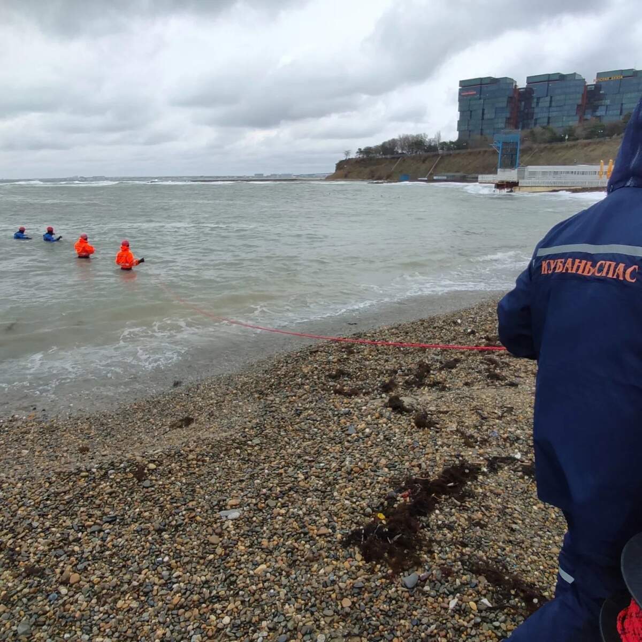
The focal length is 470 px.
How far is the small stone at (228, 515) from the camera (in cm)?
382.4
